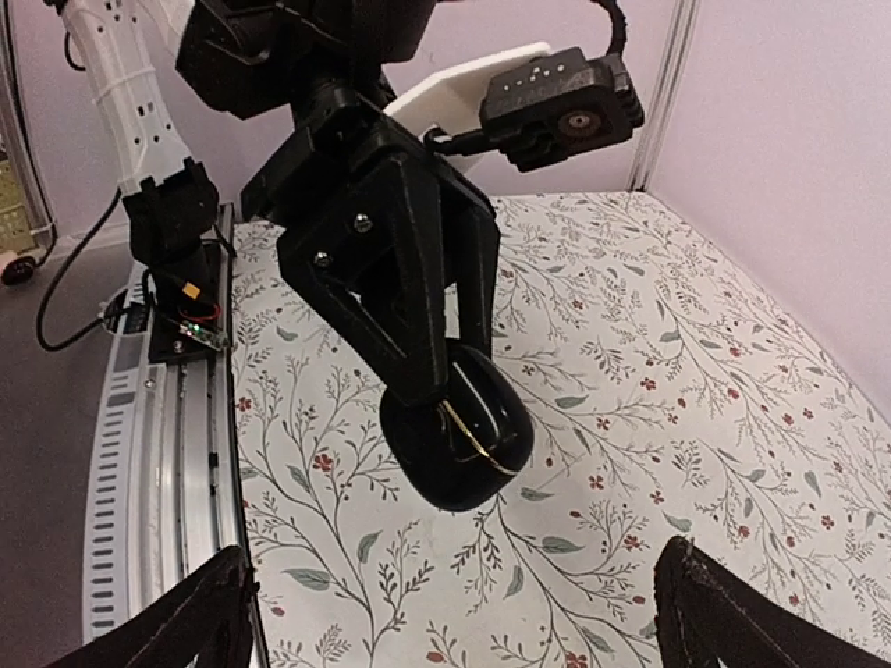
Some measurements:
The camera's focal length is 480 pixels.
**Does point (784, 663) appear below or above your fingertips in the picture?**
Below.

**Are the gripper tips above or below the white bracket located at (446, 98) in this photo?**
Below.

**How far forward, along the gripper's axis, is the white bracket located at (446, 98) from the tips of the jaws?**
Roughly 12.4 cm.

